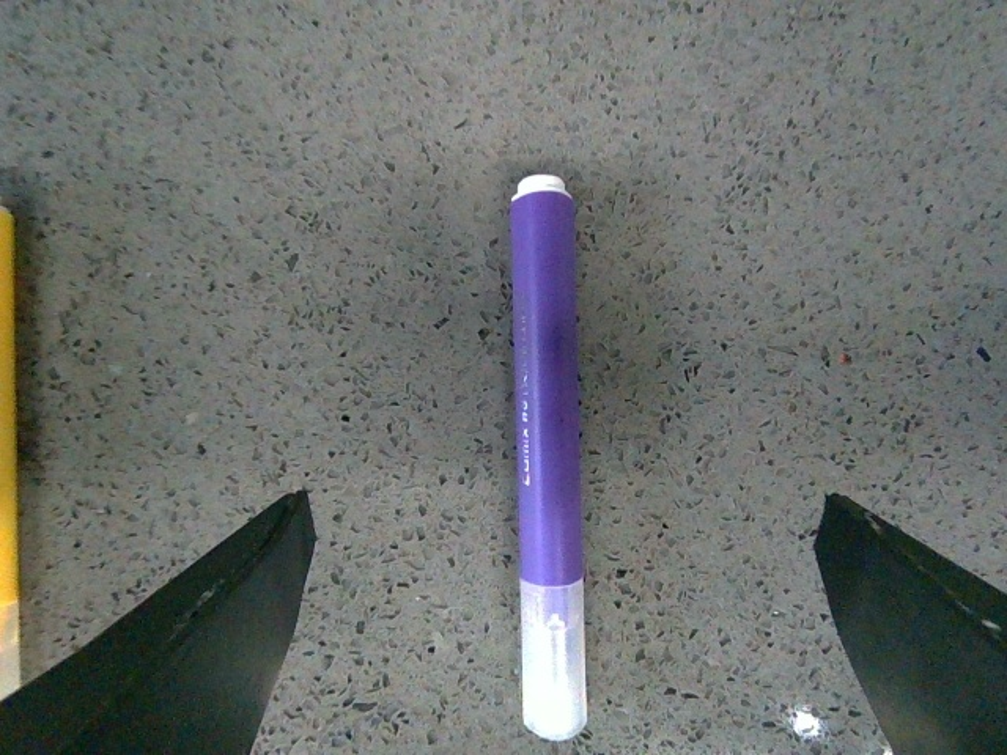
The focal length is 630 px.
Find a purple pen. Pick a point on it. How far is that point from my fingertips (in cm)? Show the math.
Where the fingertips would meet: pixel (558, 519), depth: about 10.2 cm
Purple pen: pixel (554, 691), depth: about 14.7 cm
Ahead = object depth - fingertip depth = 14.7 - 10.2 = 4.5 cm
Right of the fingertips: about 0.3 cm
Down from the fingertips: about 5.0 cm
Straight-line distance = sqrt(ahead^2 + right^2 + down^2) = sqrt(4.5^2 + 0.3^2 + 5.0^2) = 6.7 cm
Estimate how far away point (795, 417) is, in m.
0.165
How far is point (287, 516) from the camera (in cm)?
9.0
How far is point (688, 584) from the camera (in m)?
0.160
